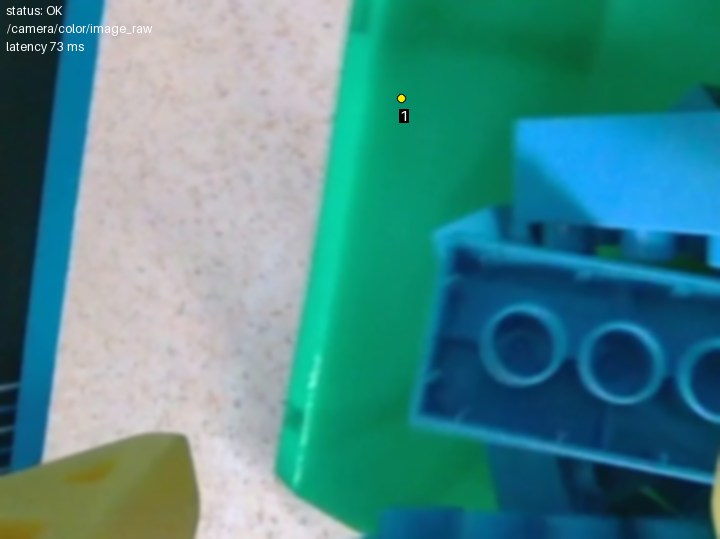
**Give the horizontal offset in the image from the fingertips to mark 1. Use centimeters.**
left 1.0 cm

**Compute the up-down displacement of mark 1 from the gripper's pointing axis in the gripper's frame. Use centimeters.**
up 2.0 cm

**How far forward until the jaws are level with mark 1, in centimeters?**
7.7 cm

